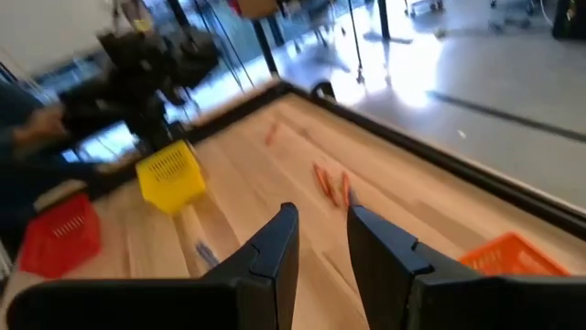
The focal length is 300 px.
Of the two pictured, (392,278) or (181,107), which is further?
(181,107)

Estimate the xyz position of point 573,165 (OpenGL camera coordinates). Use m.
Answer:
(1.339, -0.003, -1.433)

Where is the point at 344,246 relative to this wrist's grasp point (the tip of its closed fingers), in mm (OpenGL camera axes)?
(53, -94, -301)

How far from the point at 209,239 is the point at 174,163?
25.5cm

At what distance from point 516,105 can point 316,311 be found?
83.88 inches

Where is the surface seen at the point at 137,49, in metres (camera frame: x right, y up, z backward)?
(-0.309, 0.222, -0.565)

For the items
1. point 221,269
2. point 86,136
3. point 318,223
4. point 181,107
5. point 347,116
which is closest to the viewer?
point 221,269

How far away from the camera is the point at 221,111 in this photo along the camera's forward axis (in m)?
0.845

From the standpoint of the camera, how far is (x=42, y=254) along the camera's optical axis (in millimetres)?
553

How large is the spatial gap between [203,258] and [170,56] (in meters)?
0.391

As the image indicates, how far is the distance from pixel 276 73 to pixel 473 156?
1943 millimetres

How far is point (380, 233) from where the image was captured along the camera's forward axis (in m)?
0.080

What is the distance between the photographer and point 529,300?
0.035 m

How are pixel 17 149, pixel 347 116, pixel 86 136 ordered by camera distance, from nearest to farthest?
pixel 347 116
pixel 86 136
pixel 17 149

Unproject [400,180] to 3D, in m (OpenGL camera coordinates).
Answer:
(0.162, -0.024, -0.473)

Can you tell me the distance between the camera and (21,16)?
7.605 feet

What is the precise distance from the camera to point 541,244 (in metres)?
0.335

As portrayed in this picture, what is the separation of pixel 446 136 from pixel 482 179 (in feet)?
5.234

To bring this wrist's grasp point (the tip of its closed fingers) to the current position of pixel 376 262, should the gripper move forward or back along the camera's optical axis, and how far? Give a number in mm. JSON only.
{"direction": "back", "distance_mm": 33}

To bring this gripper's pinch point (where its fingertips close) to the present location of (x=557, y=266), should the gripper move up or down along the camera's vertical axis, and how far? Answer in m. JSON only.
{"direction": "down", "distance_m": 0.073}

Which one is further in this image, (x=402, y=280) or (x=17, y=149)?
(x=17, y=149)

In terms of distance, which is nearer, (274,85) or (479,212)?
(479,212)

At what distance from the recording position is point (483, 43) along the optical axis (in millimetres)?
2635

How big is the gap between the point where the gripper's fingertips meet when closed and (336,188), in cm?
39.3

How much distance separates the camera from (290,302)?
8.3cm

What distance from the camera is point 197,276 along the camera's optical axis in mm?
443

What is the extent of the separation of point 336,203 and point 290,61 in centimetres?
347.3
